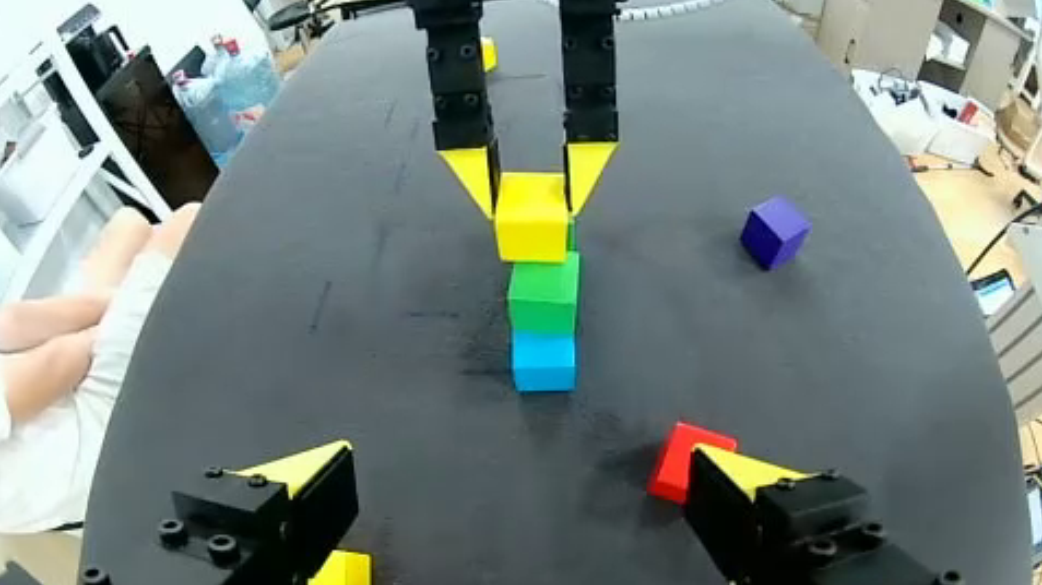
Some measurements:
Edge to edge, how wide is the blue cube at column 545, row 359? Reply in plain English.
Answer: It measures about 3.0 cm.
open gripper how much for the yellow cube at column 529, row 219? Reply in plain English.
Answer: About 3.1 cm, judging by the image.
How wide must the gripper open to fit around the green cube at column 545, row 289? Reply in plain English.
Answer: 3.0 cm wide.
